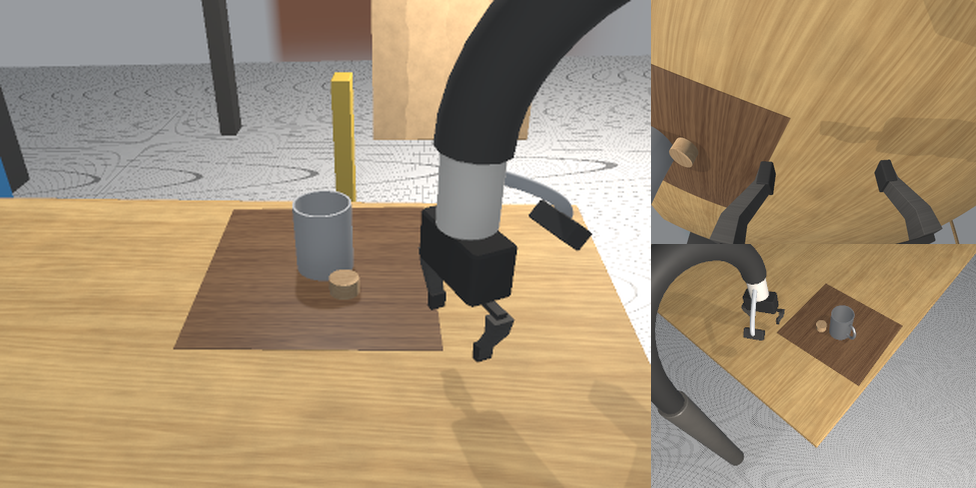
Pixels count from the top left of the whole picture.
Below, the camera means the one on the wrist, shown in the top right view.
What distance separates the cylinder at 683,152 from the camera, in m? 0.181 metres.
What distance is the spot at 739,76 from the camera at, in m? 0.141 metres.
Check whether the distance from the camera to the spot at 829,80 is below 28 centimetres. Yes.
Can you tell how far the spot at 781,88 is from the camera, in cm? 14.9 centimetres.
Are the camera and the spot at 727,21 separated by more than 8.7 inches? No.
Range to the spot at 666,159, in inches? 7.4 inches.
